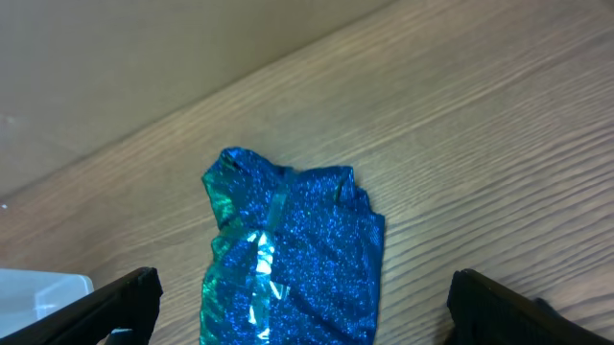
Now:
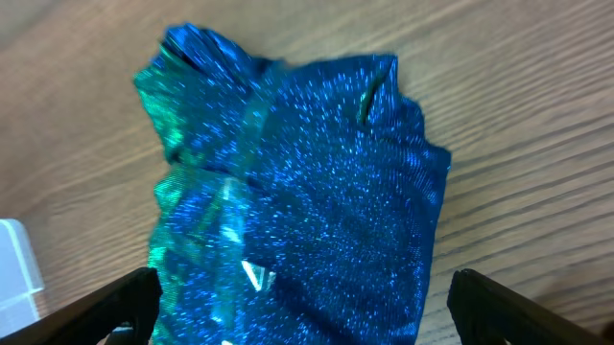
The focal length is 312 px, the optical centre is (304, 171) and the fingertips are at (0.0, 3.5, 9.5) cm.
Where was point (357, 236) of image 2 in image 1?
[336, 263]
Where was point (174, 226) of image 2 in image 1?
[225, 263]
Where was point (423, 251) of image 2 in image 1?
[373, 271]
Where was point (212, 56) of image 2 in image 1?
[253, 165]
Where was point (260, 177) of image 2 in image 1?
[282, 230]
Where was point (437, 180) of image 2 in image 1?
[378, 231]
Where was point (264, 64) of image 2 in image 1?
[283, 170]
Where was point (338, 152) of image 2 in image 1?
[324, 216]
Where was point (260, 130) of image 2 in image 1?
[282, 205]
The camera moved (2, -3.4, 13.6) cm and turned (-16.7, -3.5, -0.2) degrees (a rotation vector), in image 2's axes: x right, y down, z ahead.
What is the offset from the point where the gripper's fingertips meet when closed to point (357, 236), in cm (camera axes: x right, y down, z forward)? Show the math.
Same point in image 1: (336, 263)
Lens distortion: small
Without the rotation = (336, 263) rotated by (16.7, 3.5, 0.2) degrees = (354, 170)
Parallax in y = 170 - 236 = -66 px
Pixels from centre = 170 - 171 = -1 px
Depth = (focal length * move down - pixels from centre * move ahead) / parallax = (312 * (-3.4) - (-1) * 13.6) / (-66) = (-1060.8 - (-13.6)) / (-66) = -1047.2 / (-66) = 15.9 cm
Right of the camera = (x - centre x) * depth / focal length = (357 - 304) * 15.9 / 312 = 2.7 cm
Down from the camera = (y - centre y) * depth / focal length = (236 - 171) * 15.9 / 312 = 3.3 cm
Offset = (right, down, depth) - fingertips = (2.7, 3.3, 15.9) - (0.0, 3.5, 9.5) = (2.7, -0.2, 6.4) cm
Would the fingertips close on that exact spot? no
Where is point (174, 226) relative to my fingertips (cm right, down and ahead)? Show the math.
Same point in image 1: (225, 263)
Lens distortion: small
Without the rotation = (225, 263) rotated by (16.7, 3.5, 0.2) degrees = (248, 169)
Parallax in x = 248 - 174 = 74 px
Pixels from centre = 248 - 304 = -56 px
Depth = (focal length * move right - pixels from centre * move ahead) / parallax = (312 * 2 - (-56) * 13.6) / 74 = (624 - (-761.6)) / 74 = 1385.6 / 74 = 18.7 cm
Right of the camera = (x - centre x) * depth / focal length = (174 - 304) * 18.7 / 312 = -7.8 cm
Down from the camera = (y - centre y) * depth / focal length = (226 - 171) * 18.7 / 312 = 3.3 cm
Offset = (right, down, depth) - fingertips = (-7.8, 3.3, 18.7) - (0.0, 3.5, 9.5) = (-7.8, -0.2, 9.2) cm
Would the fingertips close on that exact spot? no
